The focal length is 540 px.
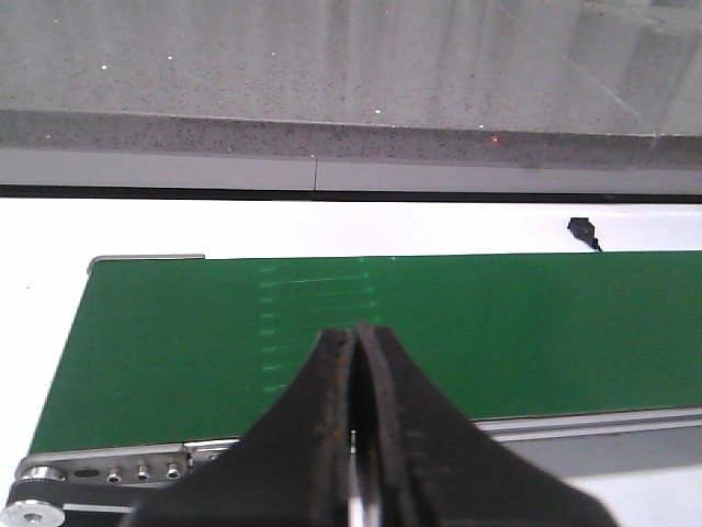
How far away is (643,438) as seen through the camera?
1.312 feet

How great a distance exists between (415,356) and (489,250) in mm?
250

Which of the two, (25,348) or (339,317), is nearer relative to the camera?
(339,317)

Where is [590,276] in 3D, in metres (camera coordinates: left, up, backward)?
(-0.191, -0.028, -0.436)

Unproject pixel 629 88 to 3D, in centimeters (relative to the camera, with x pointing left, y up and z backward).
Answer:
(-37.0, 20.4, -72.9)

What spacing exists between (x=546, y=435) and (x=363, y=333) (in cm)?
27.0

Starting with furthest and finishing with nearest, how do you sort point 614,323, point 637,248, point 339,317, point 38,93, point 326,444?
point 637,248 → point 38,93 → point 614,323 → point 339,317 → point 326,444

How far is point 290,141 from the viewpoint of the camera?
55.7 cm

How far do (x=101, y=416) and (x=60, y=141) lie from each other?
0.337 meters

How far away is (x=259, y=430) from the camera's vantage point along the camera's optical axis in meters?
0.072

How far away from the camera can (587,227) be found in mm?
605

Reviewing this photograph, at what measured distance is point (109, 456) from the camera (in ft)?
0.902

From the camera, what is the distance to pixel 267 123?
0.541 m

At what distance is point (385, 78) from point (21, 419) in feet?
1.676

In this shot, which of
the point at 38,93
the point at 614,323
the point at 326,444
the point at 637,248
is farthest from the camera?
the point at 637,248

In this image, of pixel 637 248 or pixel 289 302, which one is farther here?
pixel 637 248

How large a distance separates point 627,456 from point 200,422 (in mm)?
300

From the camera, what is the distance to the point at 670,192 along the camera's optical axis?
661 mm

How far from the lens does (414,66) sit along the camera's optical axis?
0.713 m

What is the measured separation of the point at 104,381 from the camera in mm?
311

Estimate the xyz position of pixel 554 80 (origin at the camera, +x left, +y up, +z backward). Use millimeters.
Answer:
(-269, 213, -724)

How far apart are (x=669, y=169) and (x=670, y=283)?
0.835 ft
